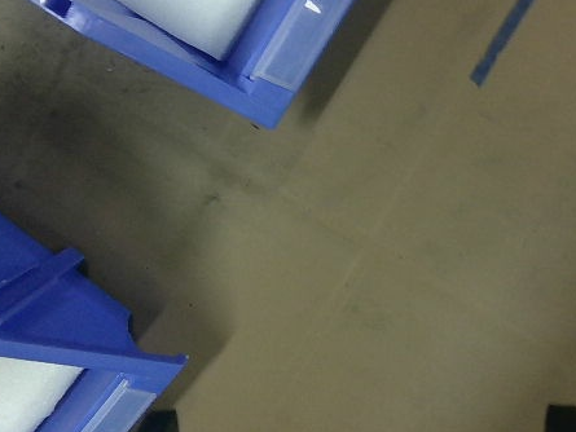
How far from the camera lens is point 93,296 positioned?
17.06 inches

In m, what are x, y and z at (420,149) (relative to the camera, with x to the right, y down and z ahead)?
(0.093, -0.047, 0.417)

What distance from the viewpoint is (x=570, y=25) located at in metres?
0.393

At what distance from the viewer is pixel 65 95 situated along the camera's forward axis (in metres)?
0.424

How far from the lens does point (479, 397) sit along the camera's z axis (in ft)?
1.488

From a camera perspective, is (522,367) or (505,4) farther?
(522,367)

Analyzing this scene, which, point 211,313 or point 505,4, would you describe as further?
point 211,313

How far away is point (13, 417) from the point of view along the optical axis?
44.8 cm

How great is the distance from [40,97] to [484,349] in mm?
370

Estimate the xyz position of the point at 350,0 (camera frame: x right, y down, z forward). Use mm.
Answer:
(36, -124, 340)

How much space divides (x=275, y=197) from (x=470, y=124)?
14.7cm

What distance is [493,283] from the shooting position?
17.09 inches

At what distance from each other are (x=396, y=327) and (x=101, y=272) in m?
0.223

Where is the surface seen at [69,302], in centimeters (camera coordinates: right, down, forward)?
(-14.3, 5.7, 40.2)

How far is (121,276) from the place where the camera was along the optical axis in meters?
0.450

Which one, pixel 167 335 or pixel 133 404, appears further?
pixel 167 335

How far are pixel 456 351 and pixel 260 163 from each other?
0.665 feet

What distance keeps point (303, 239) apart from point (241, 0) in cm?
17.0

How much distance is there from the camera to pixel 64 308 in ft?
1.287

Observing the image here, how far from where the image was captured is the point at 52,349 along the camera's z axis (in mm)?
342

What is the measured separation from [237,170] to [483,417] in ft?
0.873
